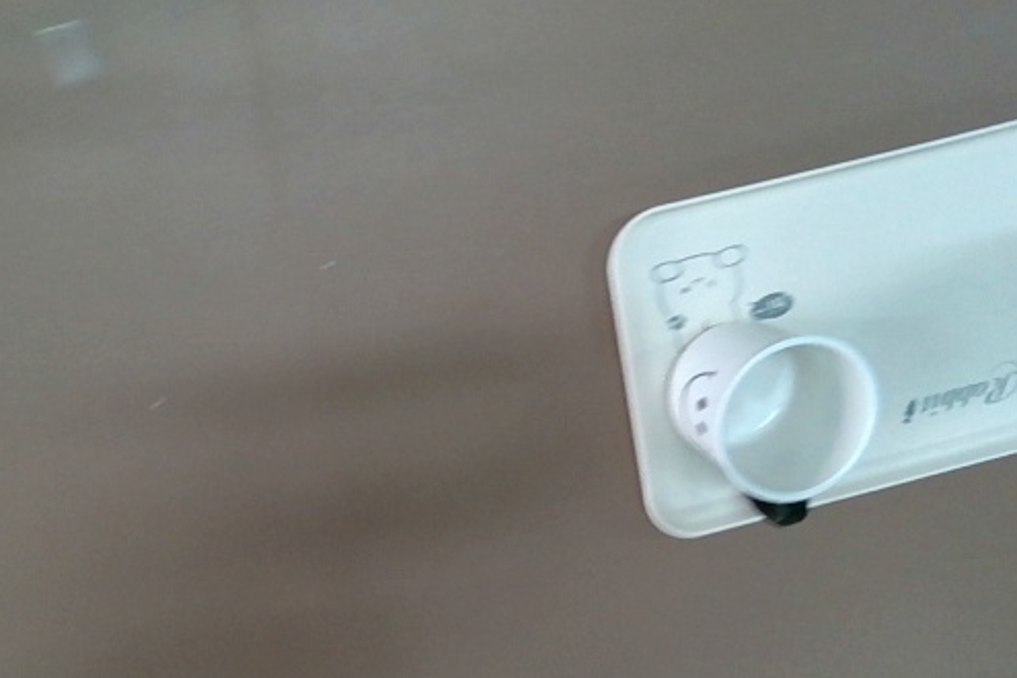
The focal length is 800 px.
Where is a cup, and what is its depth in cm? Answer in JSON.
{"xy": [775, 403], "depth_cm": 52.2}
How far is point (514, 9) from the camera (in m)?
0.442
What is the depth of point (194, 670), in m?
0.537
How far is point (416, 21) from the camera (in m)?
0.438
